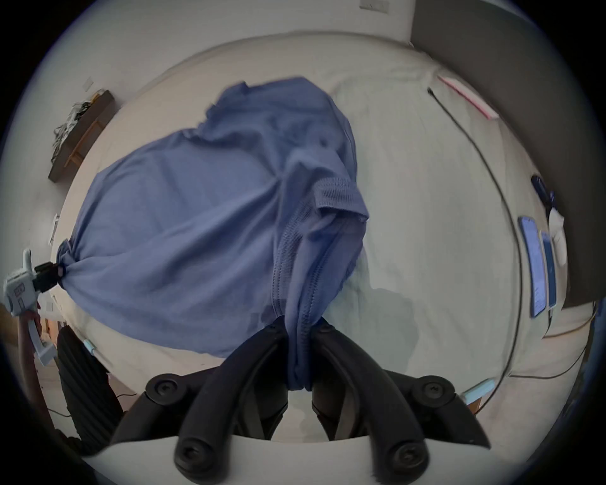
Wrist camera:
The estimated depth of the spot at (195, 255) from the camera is 14.2 centimeters.
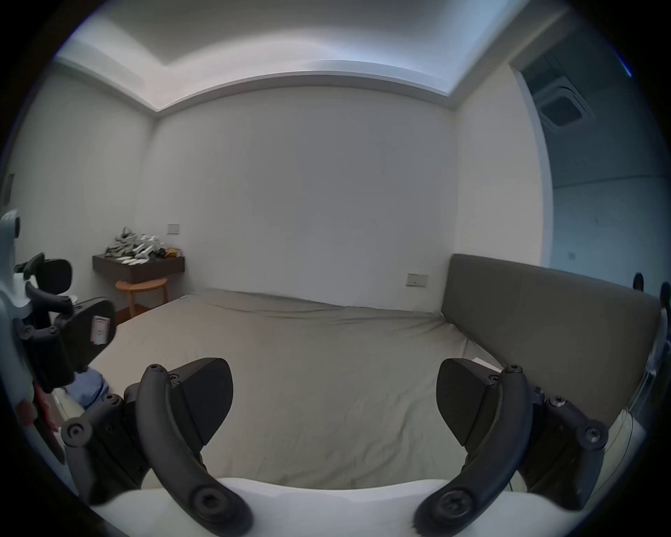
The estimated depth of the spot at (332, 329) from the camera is 107.7 centimeters.
